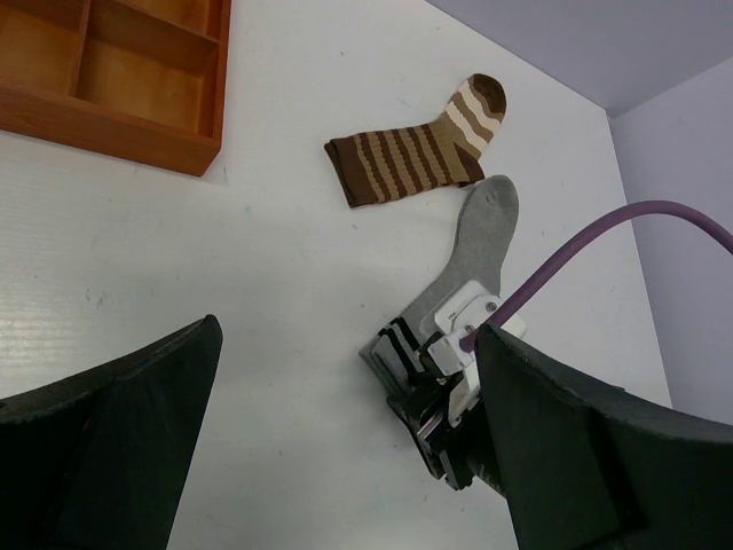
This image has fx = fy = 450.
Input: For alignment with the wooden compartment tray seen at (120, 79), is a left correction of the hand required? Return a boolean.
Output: true
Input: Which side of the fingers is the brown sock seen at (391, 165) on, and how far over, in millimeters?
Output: 29 right
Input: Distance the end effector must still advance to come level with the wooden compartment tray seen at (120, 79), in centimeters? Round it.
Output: 24
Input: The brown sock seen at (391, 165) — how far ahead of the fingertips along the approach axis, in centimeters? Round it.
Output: 30
